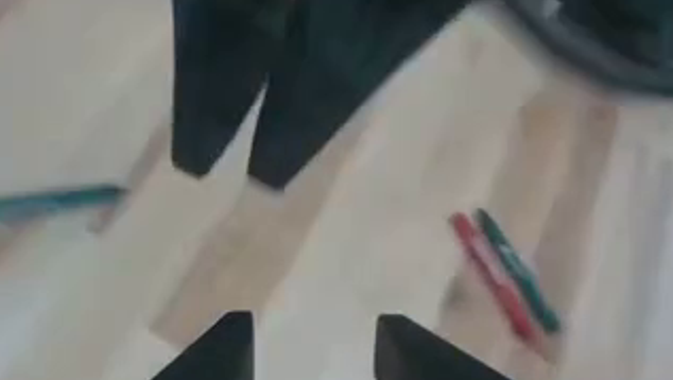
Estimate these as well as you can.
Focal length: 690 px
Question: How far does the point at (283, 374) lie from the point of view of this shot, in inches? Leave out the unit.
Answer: 14

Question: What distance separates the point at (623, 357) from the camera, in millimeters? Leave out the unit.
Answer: 444

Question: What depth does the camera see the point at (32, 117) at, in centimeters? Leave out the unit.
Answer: 35

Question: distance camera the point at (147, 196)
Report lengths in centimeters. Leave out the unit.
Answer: 36

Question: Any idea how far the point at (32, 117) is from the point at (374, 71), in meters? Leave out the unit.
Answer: 0.24

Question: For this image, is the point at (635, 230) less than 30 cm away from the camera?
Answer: no

